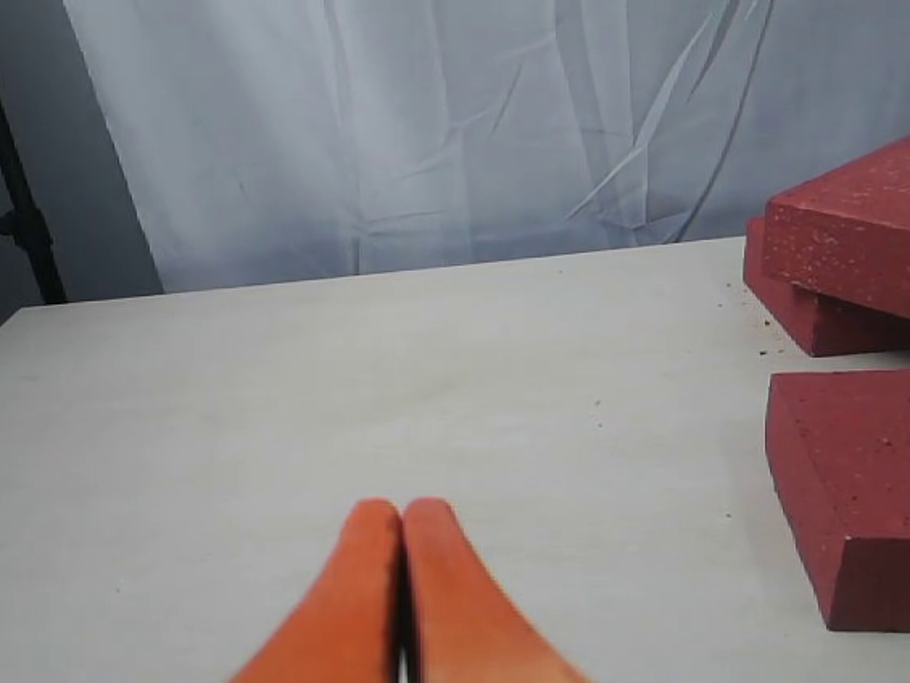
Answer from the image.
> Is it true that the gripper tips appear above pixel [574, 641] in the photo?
yes
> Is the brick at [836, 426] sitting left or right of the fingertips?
right
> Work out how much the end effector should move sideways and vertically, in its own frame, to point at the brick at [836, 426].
19.4 centimetres to the right, then 8.3 centimetres down
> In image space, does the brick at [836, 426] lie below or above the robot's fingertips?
above
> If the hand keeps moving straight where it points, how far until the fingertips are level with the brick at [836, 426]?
21.8 centimetres
